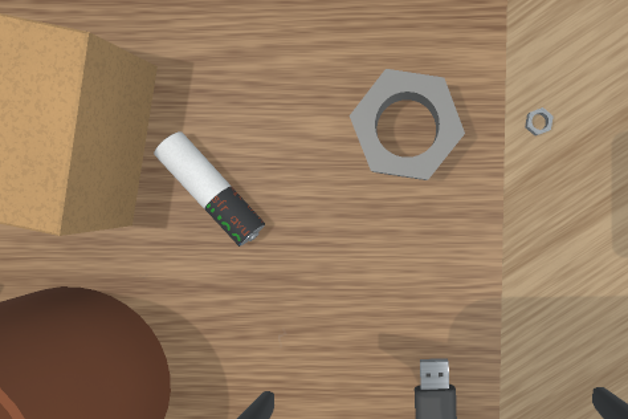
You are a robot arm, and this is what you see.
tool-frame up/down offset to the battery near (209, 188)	5.6 cm up
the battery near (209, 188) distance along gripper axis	7.3 cm
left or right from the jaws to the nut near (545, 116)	right
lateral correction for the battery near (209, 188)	left
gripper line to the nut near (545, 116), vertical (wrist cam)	8.6 cm up
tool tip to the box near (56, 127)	14.7 cm
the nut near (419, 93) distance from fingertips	11.4 cm
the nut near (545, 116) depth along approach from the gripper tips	8.4 cm
